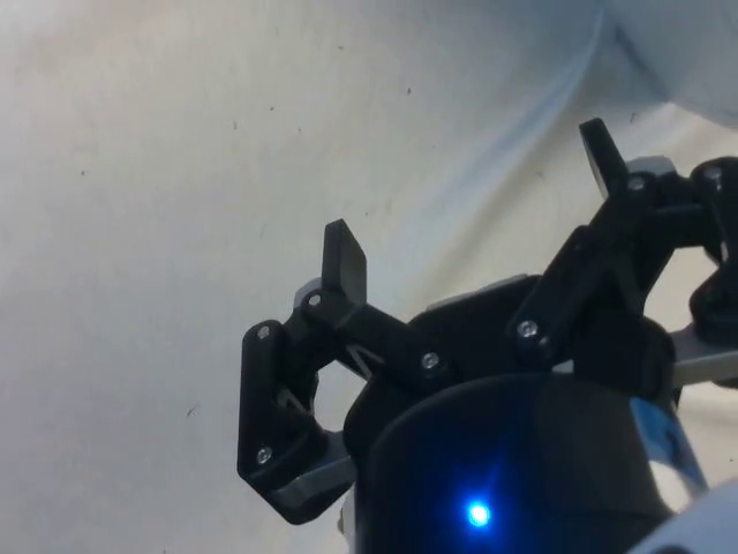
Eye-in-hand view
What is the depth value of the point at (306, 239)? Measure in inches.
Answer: 21.7 inches.
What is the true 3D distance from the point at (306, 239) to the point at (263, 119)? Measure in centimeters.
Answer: ~9.8 centimeters
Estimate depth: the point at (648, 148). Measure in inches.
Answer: It's about 21.5 inches away.
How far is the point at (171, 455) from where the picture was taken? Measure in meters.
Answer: It's roughly 0.627 meters from the lens.
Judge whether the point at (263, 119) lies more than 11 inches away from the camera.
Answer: yep
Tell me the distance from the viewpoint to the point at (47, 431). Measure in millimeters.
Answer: 605 millimeters or so.
